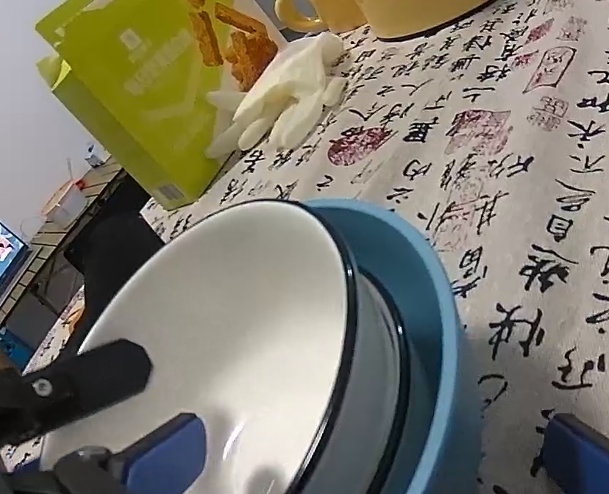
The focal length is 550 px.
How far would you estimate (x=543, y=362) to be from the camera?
16.6 cm

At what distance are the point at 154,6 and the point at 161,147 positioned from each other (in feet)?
0.42

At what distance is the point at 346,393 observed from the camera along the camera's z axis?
0.09 m

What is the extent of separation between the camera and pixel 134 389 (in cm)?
17.1

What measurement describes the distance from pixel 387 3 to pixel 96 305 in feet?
1.10

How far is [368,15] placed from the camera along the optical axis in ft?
1.50

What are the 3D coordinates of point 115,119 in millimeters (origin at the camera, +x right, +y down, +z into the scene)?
(-148, -100, 400)

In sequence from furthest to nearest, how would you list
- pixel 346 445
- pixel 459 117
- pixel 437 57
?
pixel 437 57 → pixel 459 117 → pixel 346 445

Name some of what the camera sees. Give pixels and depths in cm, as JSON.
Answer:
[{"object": "nested white ceramic bowl", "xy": [229, 320], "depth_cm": 16.9}]

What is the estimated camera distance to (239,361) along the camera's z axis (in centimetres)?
17.1

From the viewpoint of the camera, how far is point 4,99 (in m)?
2.09

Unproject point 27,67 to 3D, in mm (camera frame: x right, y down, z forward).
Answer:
(-1262, -817, 2146)

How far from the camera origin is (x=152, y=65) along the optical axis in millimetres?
424

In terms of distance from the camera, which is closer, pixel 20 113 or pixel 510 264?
pixel 510 264

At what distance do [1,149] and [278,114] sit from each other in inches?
84.16

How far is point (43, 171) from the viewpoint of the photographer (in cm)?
223.9

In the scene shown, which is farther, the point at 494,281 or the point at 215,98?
the point at 215,98

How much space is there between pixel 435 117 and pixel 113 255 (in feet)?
0.80
